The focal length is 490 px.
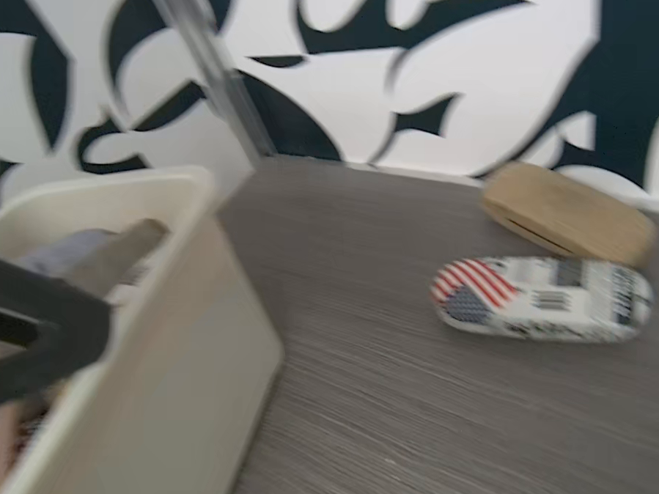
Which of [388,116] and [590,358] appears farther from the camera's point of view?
[388,116]

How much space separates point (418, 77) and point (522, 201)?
18.4 centimetres

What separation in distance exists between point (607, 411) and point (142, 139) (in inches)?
23.35

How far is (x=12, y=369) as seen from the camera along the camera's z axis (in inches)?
5.13

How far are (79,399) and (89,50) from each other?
0.467m

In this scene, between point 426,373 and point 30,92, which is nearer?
point 426,373

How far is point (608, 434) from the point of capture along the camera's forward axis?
0.304 meters

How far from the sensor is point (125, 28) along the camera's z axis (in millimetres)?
639

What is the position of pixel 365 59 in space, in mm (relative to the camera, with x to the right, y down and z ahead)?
(45, -193, 573)

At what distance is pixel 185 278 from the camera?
335 millimetres

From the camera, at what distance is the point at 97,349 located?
13.9 centimetres

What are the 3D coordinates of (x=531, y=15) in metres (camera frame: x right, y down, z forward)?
(0.178, -0.186, 0.427)

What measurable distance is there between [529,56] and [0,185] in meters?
0.538

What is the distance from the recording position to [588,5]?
0.394 m

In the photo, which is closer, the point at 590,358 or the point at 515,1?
the point at 590,358

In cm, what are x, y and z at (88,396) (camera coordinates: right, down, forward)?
(-11.8, 7.2, 26.1)

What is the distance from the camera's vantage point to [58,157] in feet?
1.973

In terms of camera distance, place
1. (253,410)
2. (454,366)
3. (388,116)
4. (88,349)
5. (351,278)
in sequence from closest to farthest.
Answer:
(88,349) < (454,366) < (253,410) < (351,278) < (388,116)

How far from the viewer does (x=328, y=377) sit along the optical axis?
434mm

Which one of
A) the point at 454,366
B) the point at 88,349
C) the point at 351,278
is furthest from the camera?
the point at 351,278

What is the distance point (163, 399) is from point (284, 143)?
0.494m

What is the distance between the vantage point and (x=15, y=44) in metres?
0.562

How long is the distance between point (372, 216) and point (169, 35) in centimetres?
33.8
